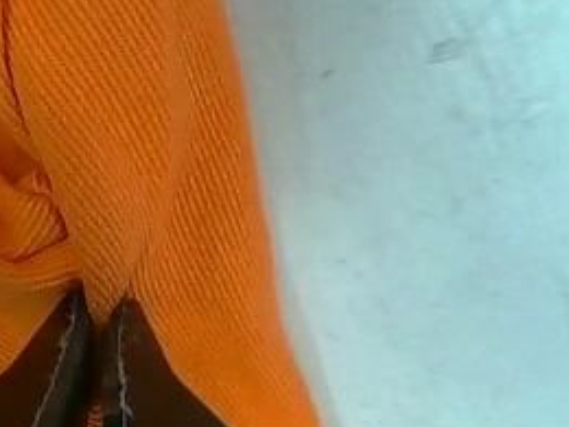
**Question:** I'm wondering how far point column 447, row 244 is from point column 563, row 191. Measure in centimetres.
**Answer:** 2.4 centimetres

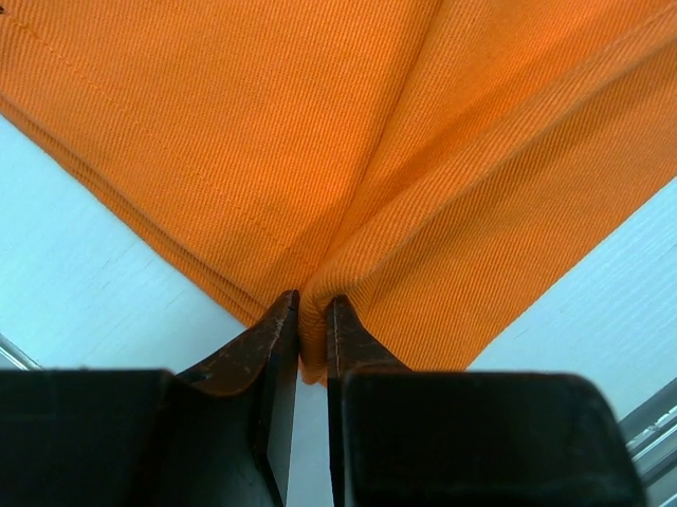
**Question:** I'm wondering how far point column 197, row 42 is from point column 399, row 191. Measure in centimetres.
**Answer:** 8.2 centimetres

